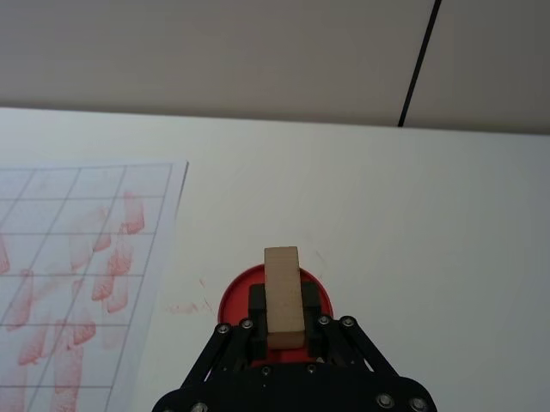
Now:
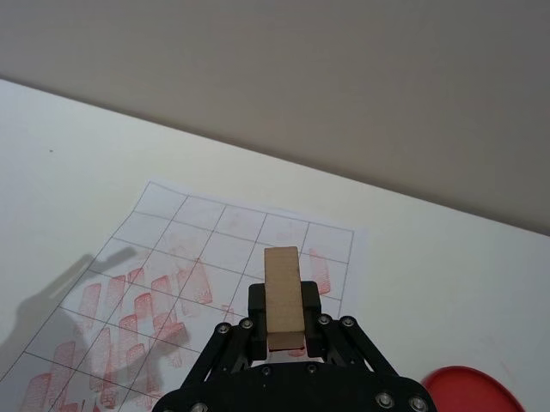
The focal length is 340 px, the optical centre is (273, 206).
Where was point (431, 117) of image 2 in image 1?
[208, 22]
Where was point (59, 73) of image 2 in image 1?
out of view
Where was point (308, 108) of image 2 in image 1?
[93, 44]
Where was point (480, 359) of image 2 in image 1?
hidden
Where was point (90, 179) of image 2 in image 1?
out of view
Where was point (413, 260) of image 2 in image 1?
[233, 177]
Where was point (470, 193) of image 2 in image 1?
[284, 99]
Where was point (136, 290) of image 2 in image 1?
out of view
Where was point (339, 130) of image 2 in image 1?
[135, 63]
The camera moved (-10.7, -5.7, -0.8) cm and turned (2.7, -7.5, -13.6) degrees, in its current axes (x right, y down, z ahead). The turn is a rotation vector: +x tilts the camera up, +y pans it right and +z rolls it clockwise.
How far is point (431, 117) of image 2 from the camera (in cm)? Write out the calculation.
In image 1: (208, 22)
Lens distortion: small
Without the rotation = (208, 22) rotated by (-2.7, 7.5, 13.6) degrees = (295, 39)
Shift in x = 295 - 431 = -136 px
Pixels from centre = 295 - 273 = 22 px
Depth = (focal length × move right - pixels from centre × move ahead) / shift = (340 × (-10.7) - 22 × (-0.8)) / (-136) = (-3638 - (-17.6)) / (-136) = -3620.4 / (-136) = 26.6 cm
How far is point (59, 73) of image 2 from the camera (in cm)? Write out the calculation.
In image 1: out of view, so can't triangulate
Estimated depth ≈ 39.3 cm
